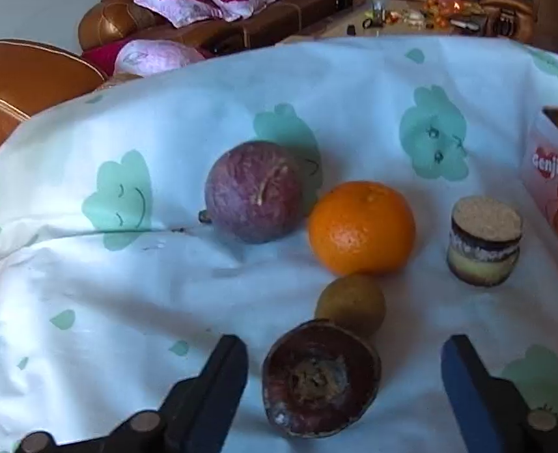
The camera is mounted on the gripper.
Could you work out the distance between the dark brown fruit at (320, 380) and the purple passion fruit at (254, 191), in cm? A rough figure will do.
Answer: 9 cm
When you look at this photo, can you tell me which of the two, the dark brown fruit at (320, 380) or the point at (167, 277), is positioned farther away from the camera that took it?
Answer: The point at (167, 277)
quick q: the small yellowish fruit at (351, 303) under 30 cm from the cam? (Y/N)
Answer: Y
What's the depth to the purple passion fruit at (254, 191), in cm? A rough figure will do.
Answer: 17 cm
Please report the distance between the lens and the round layered cake at (486, 240). Use cm. A rough figure will do.
Answer: 15 cm
Now determine: the point at (183, 286) or the point at (43, 68), which is farther from the camera?
Answer: The point at (43, 68)
Estimate the distance that separates the point at (157, 276) and the round layered cake at (486, 240). Use cm. A rough figure will do.
Answer: 15 cm
